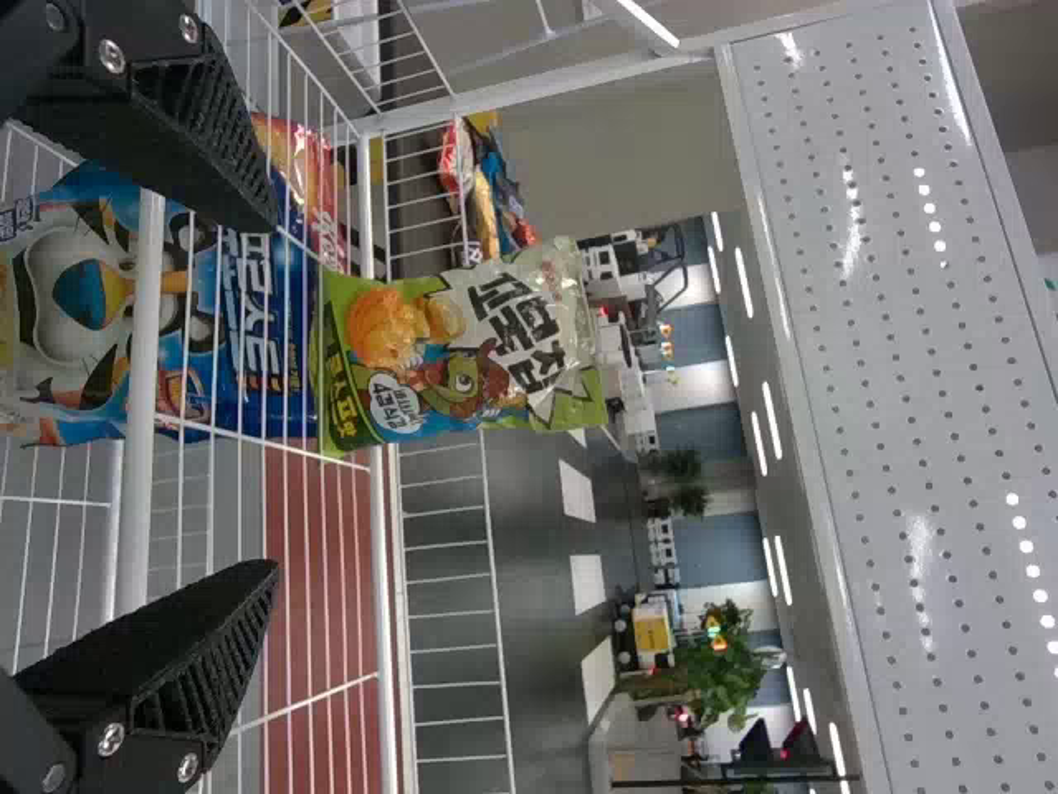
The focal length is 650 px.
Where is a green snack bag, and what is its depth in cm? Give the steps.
Position in the image: (486, 346)
Opposite edges: (323, 368), (590, 330)
Span in the image = √((590 - 323)² + (368 - 330)²) = 270 px
True span ≈ 20.1 cm
Depth = focal length · true span / span in the image = 650 · 20.1 / 270 = 48.4 cm
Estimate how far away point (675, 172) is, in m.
2.174
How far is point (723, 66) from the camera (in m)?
0.546
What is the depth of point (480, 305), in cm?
49.4
